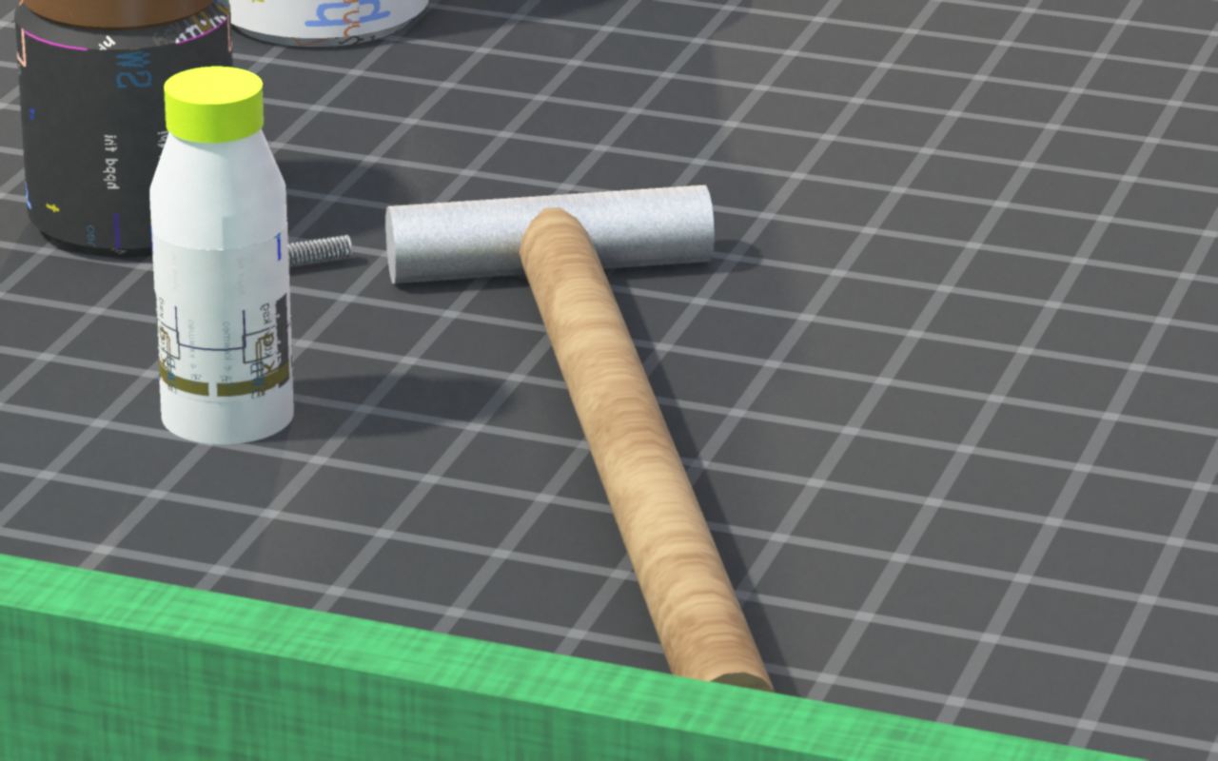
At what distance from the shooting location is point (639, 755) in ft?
2.732

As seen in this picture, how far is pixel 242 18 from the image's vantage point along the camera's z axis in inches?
63.48

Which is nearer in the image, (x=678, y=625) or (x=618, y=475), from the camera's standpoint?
(x=678, y=625)

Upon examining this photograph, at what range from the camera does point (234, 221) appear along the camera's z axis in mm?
1275

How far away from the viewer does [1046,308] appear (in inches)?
55.08

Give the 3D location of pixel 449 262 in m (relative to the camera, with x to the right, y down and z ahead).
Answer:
(-0.054, -0.040, 1.405)

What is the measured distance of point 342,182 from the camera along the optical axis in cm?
149.4

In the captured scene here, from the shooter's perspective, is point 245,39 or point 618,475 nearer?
point 618,475

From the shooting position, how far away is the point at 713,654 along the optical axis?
44.87 inches

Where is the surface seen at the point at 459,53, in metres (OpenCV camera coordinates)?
(-0.058, -0.127, 1.606)

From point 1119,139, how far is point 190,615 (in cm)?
73.2

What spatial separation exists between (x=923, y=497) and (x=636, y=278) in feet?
0.600

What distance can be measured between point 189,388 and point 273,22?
1.097 feet

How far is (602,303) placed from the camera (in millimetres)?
1344

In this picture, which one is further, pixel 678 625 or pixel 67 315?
pixel 67 315

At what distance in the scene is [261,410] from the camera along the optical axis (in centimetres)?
130.7

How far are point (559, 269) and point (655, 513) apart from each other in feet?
0.570
